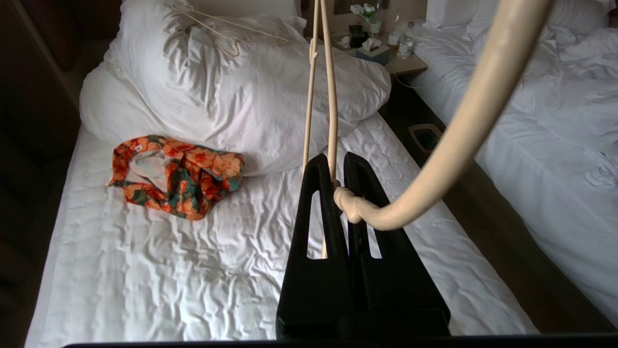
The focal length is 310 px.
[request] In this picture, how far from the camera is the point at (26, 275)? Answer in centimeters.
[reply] Roughly 151.1 cm.
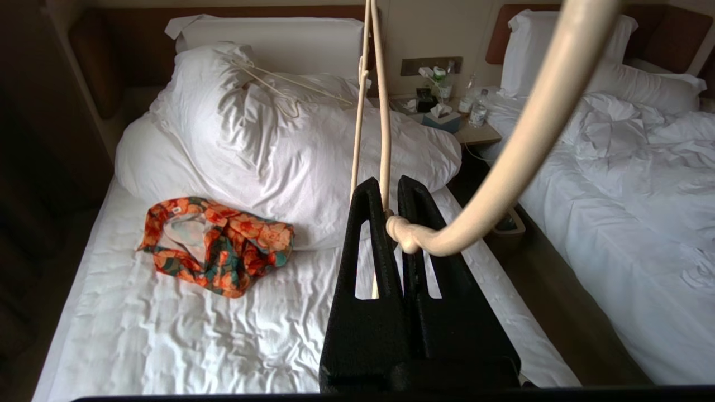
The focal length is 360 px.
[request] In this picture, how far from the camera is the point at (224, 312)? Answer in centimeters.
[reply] Roughly 92.8 cm.
